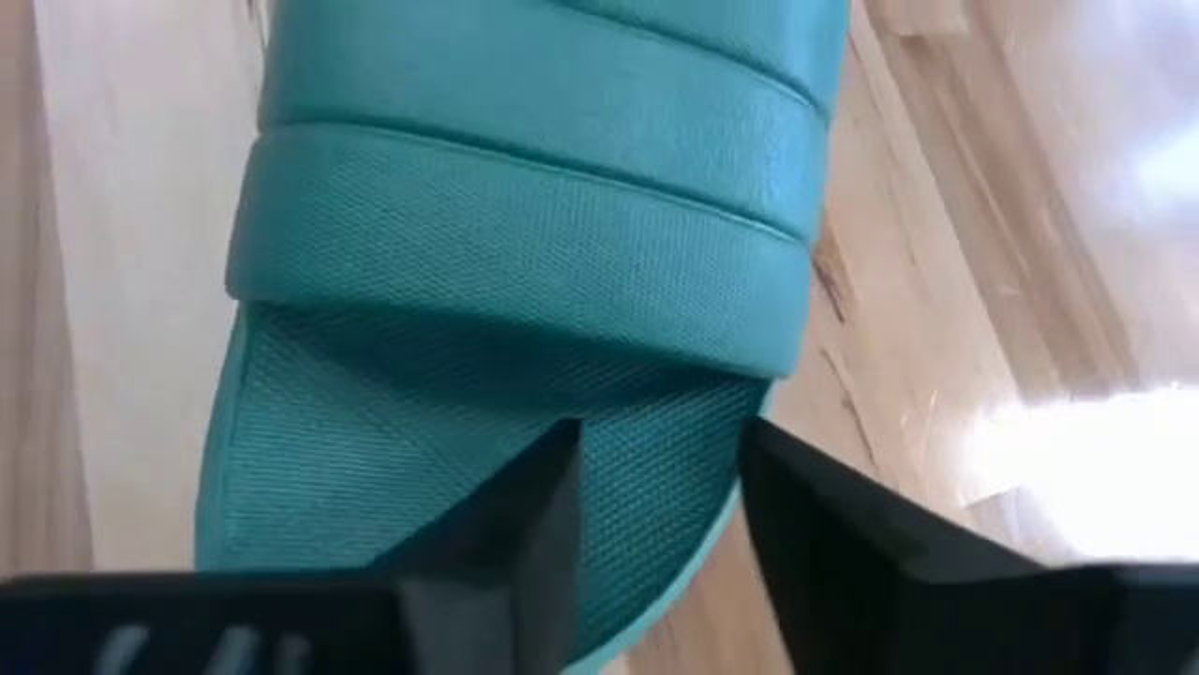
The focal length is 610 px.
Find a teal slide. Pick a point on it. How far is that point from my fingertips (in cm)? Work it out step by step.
Where the fingertips would meet: at (670, 441), depth ≈ 10.9 cm
Teal slide: at (527, 282), depth ≈ 8.6 cm
Forward = object depth − fingertip depth = 8.6 − 10.9 = -2.3 cm
Right of the fingertips ≈ -2.2 cm
Down from the fingertips ≈ -2.6 cm
Distance = √(forward² + right² + down²) = √((-2.3)² + (-2.2)² + (-2.6)²) = 4.1 cm
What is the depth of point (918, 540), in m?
0.063
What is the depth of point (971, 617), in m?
0.048
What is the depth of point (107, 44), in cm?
13.1
